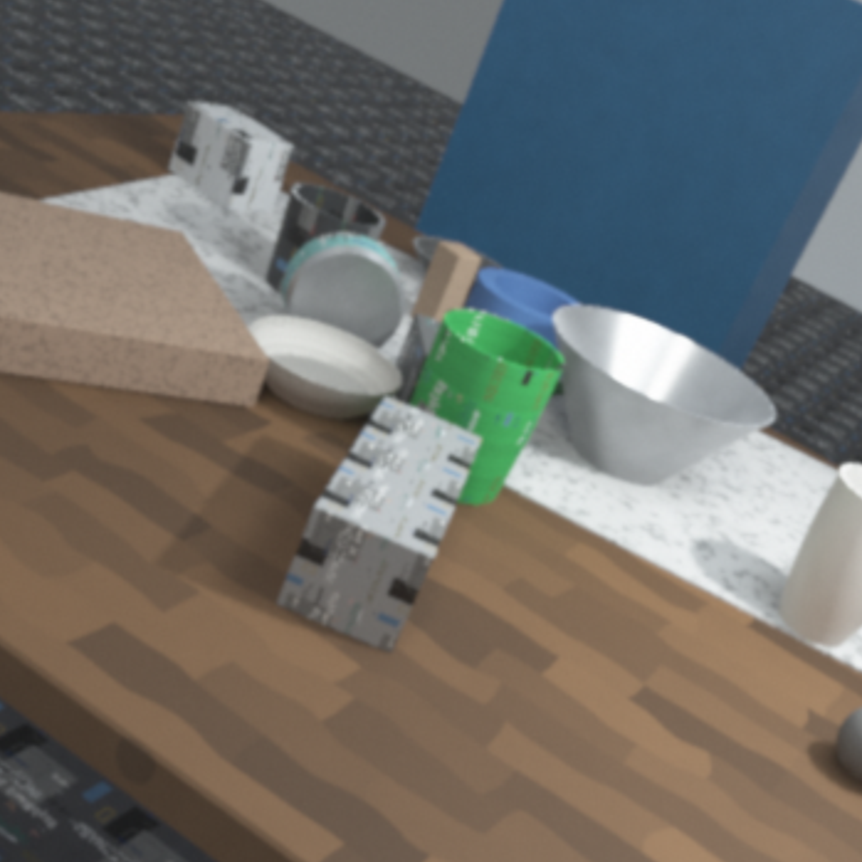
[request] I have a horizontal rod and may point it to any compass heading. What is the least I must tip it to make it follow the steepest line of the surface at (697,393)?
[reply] 58 deg
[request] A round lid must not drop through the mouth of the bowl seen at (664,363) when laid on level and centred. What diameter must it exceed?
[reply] 17.2 centimetres
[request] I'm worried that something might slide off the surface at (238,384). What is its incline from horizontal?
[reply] 90 deg
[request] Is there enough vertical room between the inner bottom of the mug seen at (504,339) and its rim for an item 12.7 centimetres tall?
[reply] no
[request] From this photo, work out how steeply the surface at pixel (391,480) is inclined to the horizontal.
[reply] 0 deg
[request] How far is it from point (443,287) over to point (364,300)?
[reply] 15.1 centimetres
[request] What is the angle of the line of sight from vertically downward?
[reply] 68 deg
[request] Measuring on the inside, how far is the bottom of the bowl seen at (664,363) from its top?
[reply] 7.5 centimetres
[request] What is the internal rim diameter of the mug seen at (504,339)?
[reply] 7.5 centimetres
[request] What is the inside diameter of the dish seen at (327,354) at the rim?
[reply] 10.2 centimetres
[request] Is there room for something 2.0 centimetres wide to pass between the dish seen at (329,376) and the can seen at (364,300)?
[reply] no
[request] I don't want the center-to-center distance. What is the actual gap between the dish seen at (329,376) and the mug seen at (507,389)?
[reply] 1.9 centimetres
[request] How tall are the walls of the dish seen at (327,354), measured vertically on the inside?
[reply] 2.2 centimetres
